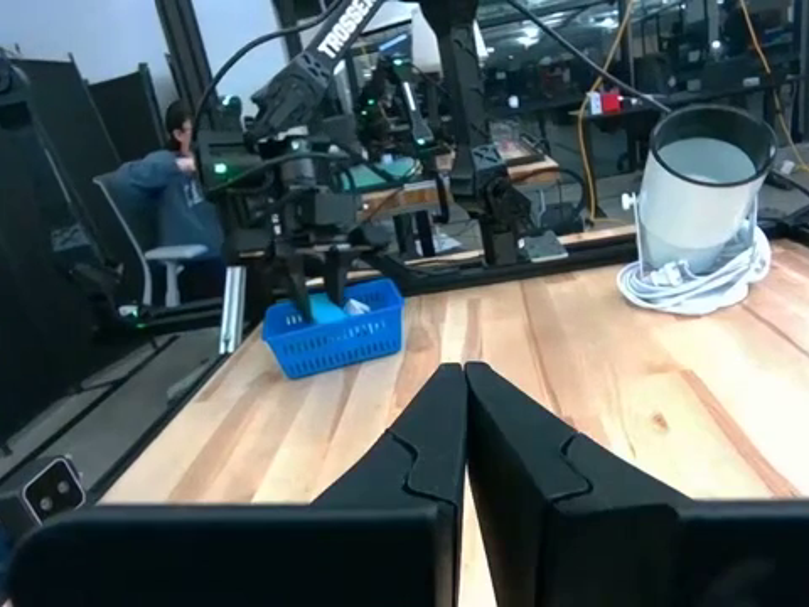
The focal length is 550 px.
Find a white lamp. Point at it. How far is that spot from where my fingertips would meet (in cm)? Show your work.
Where the fingertips would meet: pixel (476, 392), depth ≈ 10.9 cm
White lamp: pixel (703, 245), depth ≈ 55.0 cm
Forward = object depth - fingertip depth = 55.0 - 10.9 = 44.1 cm
Right of the fingertips ≈ 27.2 cm
Down from the fingertips ≈ -7.3 cm
Total distance = √(forward² + right² + down²) = √(44.1² + 27.2² + (-7.3)²) = 52.3 cm
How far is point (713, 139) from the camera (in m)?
0.551
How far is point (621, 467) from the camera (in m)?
0.065
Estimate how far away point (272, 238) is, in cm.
56.9
